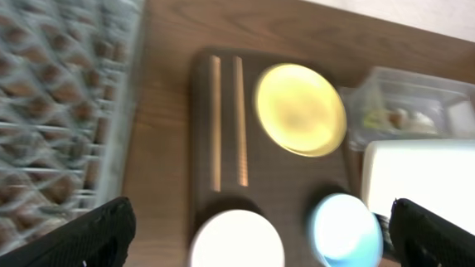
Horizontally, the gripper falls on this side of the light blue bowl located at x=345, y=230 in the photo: left
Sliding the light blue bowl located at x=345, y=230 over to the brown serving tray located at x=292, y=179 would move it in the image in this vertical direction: up.
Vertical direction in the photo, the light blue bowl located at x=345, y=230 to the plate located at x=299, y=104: up.
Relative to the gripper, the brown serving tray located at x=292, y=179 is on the right.
